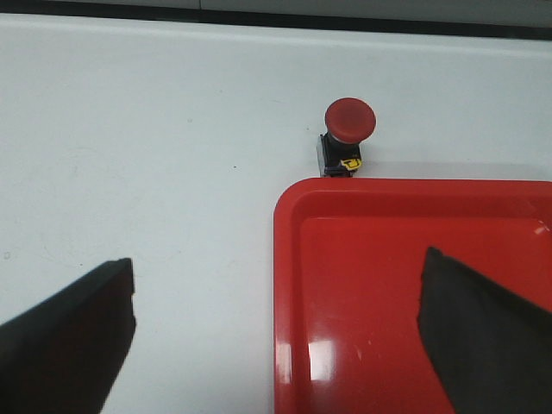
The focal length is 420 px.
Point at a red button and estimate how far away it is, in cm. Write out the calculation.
Pixel: (349, 116)
Opposite edges: (325, 120), (375, 120)
Apparent size = 375 − 325 = 50 px
Physical size ≈ 3.8 cm
Distance from the camera = focal length × physical size ÷ apparent size = 420 × 3.8 ÷ 50 = 31.9 cm
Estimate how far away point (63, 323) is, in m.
0.073
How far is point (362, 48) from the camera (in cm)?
44.5
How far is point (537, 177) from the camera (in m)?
0.391
